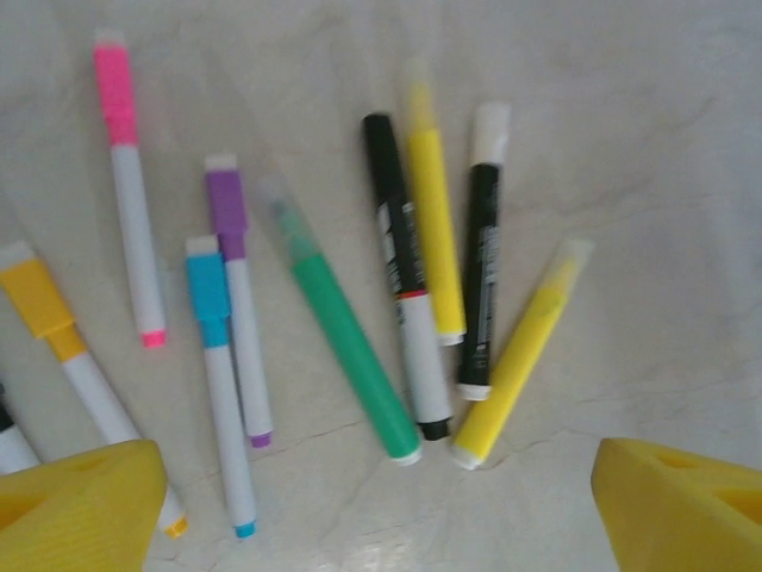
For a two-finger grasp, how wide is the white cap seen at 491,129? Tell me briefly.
0.7in

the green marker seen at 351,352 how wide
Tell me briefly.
I'd put it at 0.6in.

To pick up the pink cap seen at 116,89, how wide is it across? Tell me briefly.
roughly 0.4in

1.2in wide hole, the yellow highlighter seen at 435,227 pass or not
yep

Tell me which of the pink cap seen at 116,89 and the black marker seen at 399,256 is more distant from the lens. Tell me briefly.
It's the black marker.

